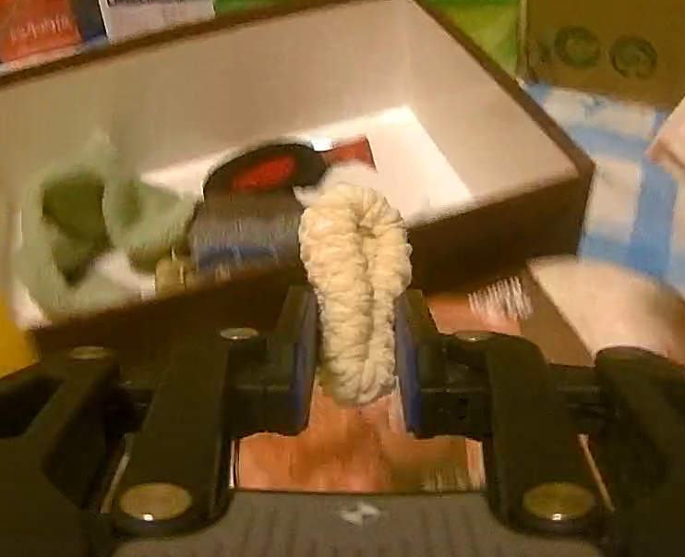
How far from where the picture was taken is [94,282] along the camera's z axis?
0.433 metres

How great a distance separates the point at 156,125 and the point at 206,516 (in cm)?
46.5

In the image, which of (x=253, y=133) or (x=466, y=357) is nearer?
(x=466, y=357)

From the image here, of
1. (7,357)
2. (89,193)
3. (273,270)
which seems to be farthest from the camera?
(89,193)

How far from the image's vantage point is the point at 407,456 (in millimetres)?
258

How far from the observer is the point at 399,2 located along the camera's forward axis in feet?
1.564

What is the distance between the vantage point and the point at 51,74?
1.425ft

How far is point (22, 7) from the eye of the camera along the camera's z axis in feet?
2.083

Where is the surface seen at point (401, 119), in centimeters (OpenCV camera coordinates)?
(4.7, -12.7, 54.1)

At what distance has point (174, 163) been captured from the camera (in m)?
0.519

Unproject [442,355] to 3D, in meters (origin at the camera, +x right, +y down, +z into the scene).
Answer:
(0.015, 0.012, 0.106)

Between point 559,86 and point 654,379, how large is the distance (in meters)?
0.518

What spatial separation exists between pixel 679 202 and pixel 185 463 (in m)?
0.459

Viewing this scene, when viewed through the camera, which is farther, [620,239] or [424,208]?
[424,208]

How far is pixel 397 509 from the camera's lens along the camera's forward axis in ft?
0.212

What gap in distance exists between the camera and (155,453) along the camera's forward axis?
0.240 ft

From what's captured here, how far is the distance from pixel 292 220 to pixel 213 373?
342 mm

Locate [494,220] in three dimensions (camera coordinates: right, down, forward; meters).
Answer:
(0.069, -0.026, 0.309)

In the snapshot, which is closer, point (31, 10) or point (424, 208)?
point (424, 208)

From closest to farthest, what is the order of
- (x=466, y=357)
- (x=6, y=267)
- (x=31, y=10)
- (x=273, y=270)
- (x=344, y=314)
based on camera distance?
1. (x=466, y=357)
2. (x=344, y=314)
3. (x=273, y=270)
4. (x=6, y=267)
5. (x=31, y=10)

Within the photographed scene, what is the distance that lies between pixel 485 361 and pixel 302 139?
45.4 centimetres

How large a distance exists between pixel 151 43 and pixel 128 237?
0.137 m

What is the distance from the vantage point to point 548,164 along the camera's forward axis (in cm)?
34.9
